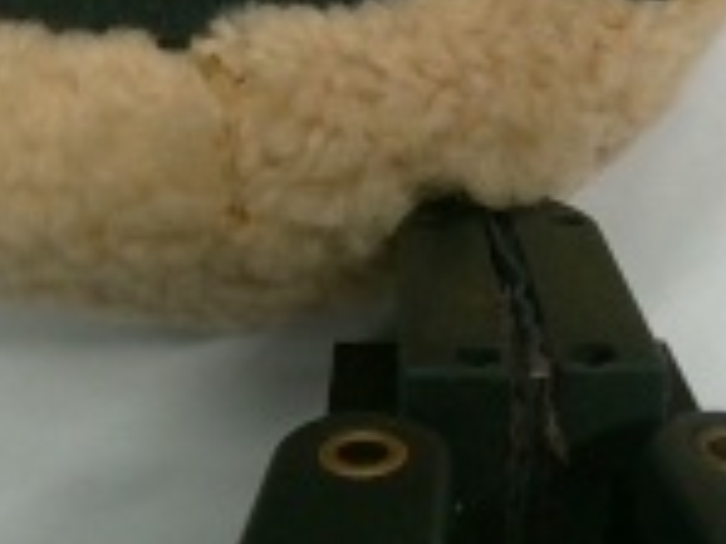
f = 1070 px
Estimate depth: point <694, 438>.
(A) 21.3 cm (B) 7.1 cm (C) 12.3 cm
(B) 7.1 cm
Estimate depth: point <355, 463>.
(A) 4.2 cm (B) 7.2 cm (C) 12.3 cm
(B) 7.2 cm
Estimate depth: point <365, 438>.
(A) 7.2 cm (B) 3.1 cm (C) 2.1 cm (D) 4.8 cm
(A) 7.2 cm
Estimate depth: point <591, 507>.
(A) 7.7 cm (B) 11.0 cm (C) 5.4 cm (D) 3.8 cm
(A) 7.7 cm
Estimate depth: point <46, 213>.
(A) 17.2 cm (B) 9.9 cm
(B) 9.9 cm
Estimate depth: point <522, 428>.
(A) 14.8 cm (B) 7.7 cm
(B) 7.7 cm
